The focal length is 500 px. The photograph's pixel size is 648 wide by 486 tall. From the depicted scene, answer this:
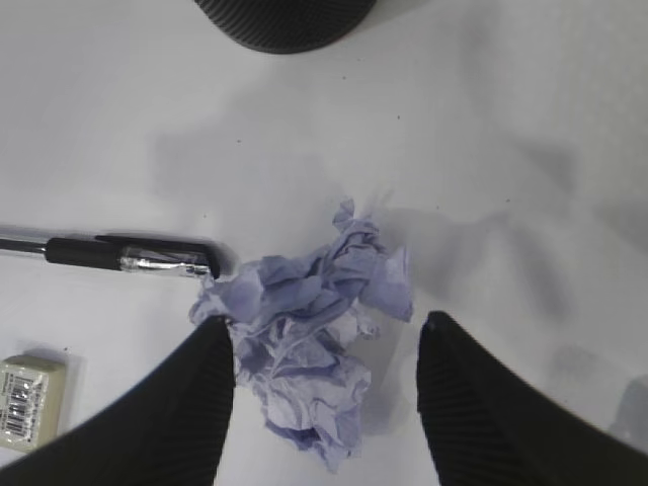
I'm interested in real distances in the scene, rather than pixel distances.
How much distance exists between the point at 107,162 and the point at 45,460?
157 mm

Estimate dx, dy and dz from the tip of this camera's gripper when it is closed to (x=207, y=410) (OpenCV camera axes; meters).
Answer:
(-0.022, 0.010, -0.025)

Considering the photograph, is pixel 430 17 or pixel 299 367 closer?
pixel 299 367

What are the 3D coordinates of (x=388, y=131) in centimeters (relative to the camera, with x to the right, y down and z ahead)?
(2.4, -3.5, 18.7)

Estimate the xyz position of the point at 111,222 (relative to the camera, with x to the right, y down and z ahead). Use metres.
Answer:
(-0.086, -0.001, 0.201)

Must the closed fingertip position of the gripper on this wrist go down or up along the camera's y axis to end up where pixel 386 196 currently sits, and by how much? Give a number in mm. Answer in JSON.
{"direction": "up", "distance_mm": 36}

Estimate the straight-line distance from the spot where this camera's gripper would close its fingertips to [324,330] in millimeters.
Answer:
42

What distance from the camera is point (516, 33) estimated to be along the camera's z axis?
0.180 m

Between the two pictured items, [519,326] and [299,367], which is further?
[519,326]

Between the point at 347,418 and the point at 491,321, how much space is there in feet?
0.205

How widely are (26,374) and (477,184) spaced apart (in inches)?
7.33

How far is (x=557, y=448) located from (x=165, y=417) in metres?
0.056

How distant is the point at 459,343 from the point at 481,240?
90mm

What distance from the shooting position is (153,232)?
0.199m

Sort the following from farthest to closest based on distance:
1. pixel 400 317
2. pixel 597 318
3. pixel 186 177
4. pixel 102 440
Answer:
pixel 186 177
pixel 597 318
pixel 400 317
pixel 102 440

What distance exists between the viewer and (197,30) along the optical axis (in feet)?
0.646

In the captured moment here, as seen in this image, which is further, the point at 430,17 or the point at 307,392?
the point at 430,17

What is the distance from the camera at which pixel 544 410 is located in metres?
0.077

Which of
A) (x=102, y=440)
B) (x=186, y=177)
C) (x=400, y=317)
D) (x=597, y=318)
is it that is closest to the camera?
(x=102, y=440)

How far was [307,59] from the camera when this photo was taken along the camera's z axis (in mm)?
191

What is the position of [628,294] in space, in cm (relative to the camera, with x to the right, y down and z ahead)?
(10.6, 2.5, 17.5)

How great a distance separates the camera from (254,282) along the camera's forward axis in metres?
0.137

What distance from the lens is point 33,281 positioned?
205 millimetres

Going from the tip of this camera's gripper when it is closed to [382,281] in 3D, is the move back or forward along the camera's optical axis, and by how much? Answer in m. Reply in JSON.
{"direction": "forward", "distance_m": 0.020}

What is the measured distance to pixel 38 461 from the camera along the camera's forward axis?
0.064m

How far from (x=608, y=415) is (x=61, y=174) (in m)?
0.226

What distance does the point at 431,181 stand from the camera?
7.26 inches
